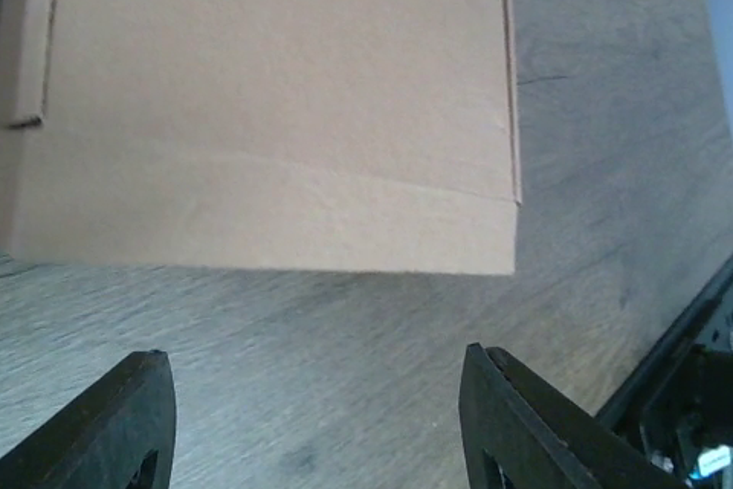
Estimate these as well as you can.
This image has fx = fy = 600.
What's the camera depth reading for the box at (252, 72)? (Unit: cm)
16.9
lateral delta fingertips to the box
(Unit: cm) Positive means right.
-1.8
Where does the box lie vertically with respect to the gripper's line of approach, according to the wrist camera? (Unit: cm) Count up as positive.
2.4
